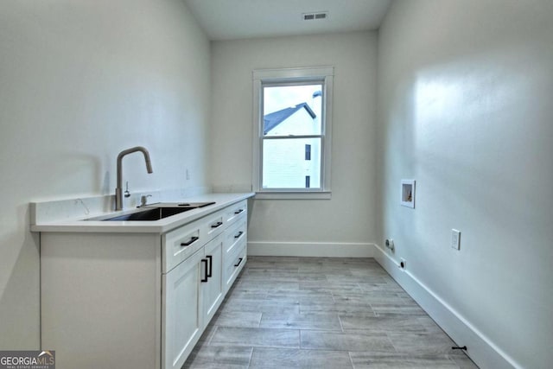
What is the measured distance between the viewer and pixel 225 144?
342cm

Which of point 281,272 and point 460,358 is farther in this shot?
point 281,272

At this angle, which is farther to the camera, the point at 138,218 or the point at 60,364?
the point at 138,218

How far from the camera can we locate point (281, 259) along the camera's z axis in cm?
320

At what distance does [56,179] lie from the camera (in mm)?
1235

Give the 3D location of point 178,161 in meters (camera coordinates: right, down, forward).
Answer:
(-0.99, -0.24, 2.51)

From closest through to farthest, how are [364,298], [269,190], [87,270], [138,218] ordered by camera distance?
[87,270] → [138,218] → [364,298] → [269,190]

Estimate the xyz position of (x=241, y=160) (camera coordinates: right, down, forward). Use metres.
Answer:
(-0.48, -0.33, 3.40)

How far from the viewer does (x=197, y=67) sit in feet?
9.72

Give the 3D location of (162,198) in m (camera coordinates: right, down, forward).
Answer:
(-0.99, 0.12, 2.16)

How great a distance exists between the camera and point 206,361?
4.66 ft

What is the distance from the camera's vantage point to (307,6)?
2.69m

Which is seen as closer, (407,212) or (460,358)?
(460,358)

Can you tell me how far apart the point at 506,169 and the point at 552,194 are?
9.8 inches

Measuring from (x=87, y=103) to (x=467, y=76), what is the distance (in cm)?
224

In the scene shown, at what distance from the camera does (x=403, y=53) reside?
2.44 metres

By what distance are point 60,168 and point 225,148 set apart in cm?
223

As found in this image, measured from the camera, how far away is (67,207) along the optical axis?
126 cm

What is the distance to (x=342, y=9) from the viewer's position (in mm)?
2766

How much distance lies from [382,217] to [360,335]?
1.65 metres

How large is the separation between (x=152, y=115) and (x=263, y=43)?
199 centimetres

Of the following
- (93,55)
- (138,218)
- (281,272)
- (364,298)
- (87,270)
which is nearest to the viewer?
(87,270)

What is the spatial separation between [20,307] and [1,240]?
299 mm
